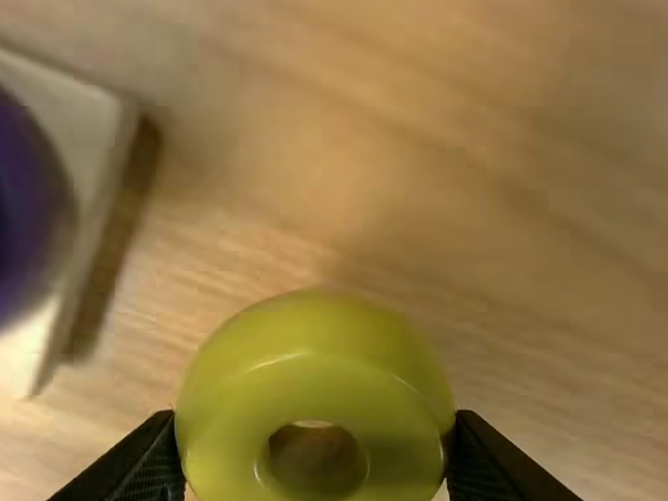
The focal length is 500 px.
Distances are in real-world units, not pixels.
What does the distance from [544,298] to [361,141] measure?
0.244ft

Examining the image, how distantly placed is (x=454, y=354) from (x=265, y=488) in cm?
8.4

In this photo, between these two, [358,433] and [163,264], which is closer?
[358,433]

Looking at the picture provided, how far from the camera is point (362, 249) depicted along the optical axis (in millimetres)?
148

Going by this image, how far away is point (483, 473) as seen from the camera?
0.08m

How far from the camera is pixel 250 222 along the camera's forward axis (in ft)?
0.47

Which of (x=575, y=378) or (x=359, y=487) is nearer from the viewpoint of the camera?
(x=359, y=487)

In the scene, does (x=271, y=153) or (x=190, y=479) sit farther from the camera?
(x=271, y=153)

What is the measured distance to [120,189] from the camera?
0.14 metres

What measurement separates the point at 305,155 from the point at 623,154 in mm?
93

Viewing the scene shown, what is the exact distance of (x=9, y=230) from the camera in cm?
10.0

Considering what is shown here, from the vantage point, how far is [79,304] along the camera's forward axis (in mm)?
140

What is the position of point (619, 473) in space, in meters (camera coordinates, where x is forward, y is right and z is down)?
(0.171, 0.096, 0.075)

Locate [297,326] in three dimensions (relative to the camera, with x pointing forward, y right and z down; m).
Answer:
(0.087, -0.006, 0.013)

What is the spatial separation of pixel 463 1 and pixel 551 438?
137 mm

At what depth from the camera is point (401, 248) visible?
14.9 centimetres

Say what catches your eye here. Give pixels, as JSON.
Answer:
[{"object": "yellow ring", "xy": [322, 335]}]

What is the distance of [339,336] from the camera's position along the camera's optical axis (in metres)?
0.09
